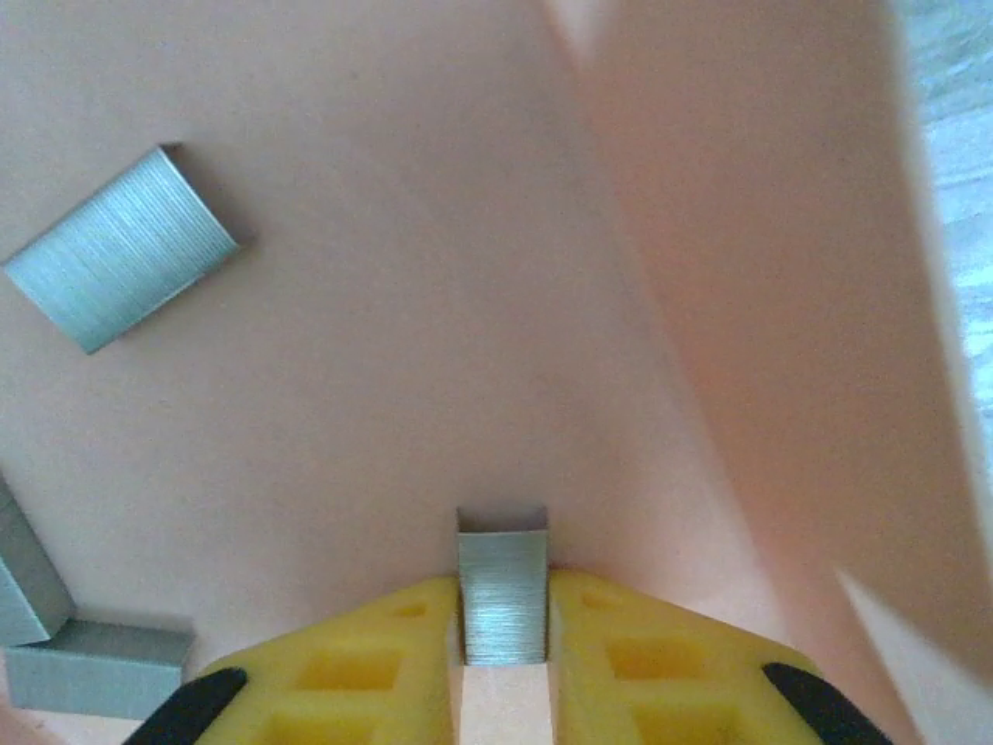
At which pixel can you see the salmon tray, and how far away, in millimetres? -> (435, 343), 74 millimetres
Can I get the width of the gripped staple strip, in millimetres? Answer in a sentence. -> For the gripped staple strip, the width is 13 millimetres.
